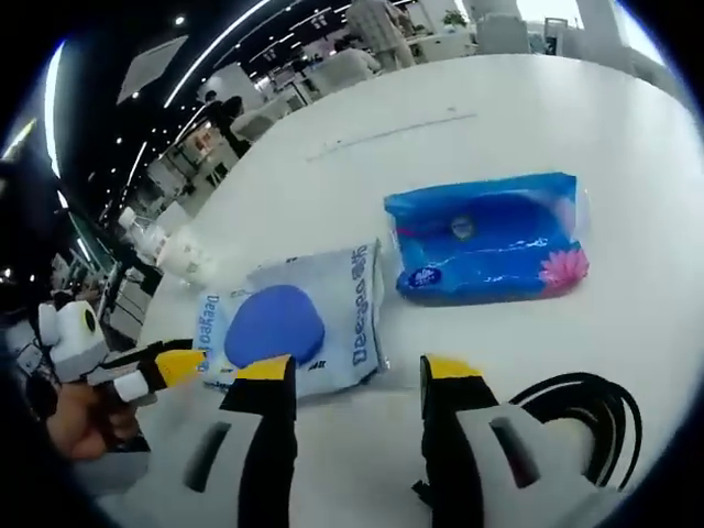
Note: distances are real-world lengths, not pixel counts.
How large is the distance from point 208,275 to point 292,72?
3442 mm

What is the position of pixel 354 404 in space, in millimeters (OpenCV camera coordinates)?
(-1, 87, 122)

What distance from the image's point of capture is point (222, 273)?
0.287 meters

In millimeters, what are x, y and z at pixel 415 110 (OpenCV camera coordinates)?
(100, -254, 325)

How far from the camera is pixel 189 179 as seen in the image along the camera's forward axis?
173.23 inches

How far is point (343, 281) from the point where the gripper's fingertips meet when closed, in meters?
0.060

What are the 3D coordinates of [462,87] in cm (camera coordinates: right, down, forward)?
(20.9, -34.0, 32.7)

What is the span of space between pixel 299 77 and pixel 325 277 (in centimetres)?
366.2

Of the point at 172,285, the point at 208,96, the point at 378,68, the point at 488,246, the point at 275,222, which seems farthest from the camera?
the point at 208,96

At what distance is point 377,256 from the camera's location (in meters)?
0.168

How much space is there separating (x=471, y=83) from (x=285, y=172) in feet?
1.393

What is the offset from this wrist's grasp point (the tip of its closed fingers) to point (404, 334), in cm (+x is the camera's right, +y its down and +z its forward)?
(1.8, -1.0, 0.8)

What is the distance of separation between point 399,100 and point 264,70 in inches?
131.84

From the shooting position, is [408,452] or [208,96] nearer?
[408,452]

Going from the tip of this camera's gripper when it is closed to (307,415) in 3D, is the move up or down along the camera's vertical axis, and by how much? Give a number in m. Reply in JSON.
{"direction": "down", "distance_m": 0.049}

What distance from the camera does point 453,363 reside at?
0.092m

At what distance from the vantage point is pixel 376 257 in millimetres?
166

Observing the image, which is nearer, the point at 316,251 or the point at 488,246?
the point at 488,246

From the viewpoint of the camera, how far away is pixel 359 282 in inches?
6.27

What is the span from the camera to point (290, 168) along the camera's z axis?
15.21 inches

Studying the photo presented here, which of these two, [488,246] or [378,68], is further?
[378,68]

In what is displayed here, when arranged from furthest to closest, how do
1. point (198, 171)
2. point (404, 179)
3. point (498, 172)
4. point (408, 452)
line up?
point (198, 171), point (404, 179), point (498, 172), point (408, 452)

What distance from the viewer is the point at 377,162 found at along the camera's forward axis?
266mm

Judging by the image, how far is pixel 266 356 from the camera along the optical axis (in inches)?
6.26

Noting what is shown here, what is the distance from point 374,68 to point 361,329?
7.764ft

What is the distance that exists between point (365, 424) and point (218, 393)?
156mm

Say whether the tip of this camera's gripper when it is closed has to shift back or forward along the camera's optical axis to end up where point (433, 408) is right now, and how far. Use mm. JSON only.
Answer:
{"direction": "back", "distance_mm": 56}
